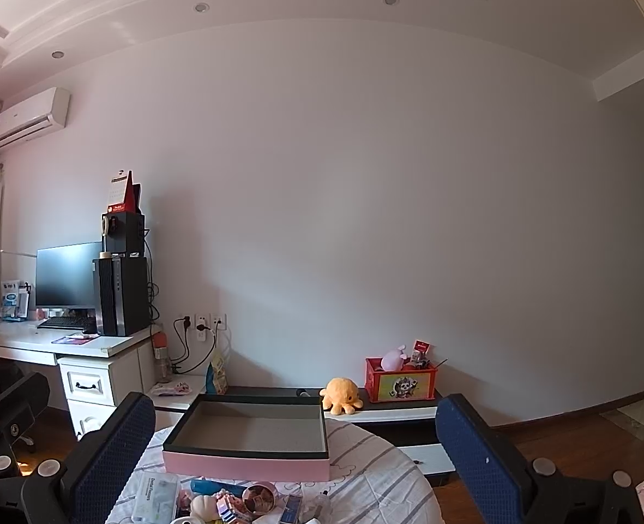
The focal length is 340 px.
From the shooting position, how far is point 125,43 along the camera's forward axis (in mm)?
1608

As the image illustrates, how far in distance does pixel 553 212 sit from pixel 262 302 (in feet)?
6.04

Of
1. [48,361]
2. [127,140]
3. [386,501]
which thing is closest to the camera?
[386,501]

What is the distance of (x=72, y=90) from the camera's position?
1.63 m

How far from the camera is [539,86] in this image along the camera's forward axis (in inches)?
69.55

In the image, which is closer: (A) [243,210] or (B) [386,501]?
(B) [386,501]

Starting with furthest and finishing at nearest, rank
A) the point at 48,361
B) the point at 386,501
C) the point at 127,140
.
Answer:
the point at 127,140 > the point at 48,361 > the point at 386,501

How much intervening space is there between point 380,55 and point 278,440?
2.00 meters

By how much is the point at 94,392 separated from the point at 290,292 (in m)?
1.04

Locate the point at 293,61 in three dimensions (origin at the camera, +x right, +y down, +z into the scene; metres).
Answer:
(-0.139, -1.166, 1.695)

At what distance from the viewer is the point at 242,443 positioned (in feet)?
1.84

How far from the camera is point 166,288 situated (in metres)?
1.63

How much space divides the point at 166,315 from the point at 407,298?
4.126 ft

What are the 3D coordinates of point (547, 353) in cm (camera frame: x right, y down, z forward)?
(143.7, 52.1, 171.4)

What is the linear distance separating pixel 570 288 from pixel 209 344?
86.76 inches

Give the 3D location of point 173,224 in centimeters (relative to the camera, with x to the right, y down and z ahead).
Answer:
(-77.2, -21.1, 163.8)

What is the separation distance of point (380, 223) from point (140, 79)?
1694 mm

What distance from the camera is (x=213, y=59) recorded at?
167.6 cm

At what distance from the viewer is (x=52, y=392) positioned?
63.47 inches

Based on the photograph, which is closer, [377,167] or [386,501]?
[386,501]

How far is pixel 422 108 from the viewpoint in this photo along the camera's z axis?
171.8 cm

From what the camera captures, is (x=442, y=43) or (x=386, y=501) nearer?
(x=386, y=501)

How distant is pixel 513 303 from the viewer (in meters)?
1.71
